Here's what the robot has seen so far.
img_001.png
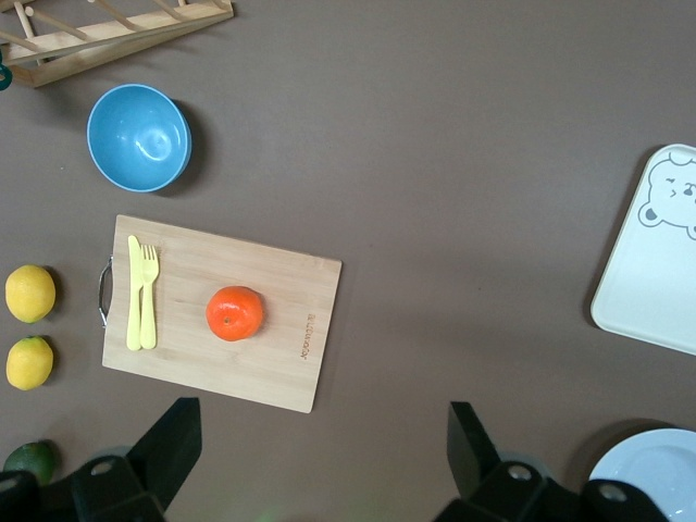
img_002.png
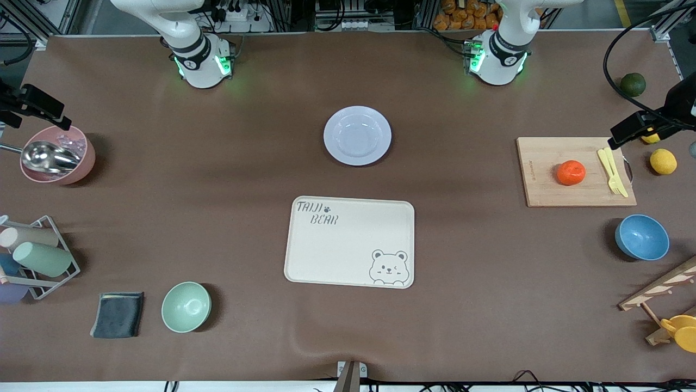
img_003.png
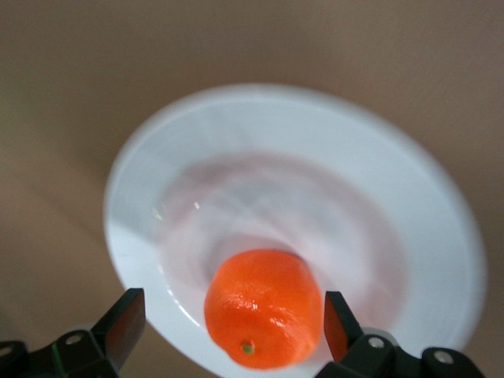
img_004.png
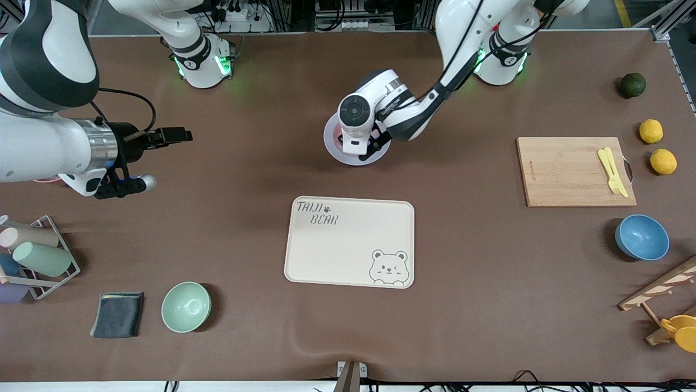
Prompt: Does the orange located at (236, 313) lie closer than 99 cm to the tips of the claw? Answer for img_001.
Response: yes

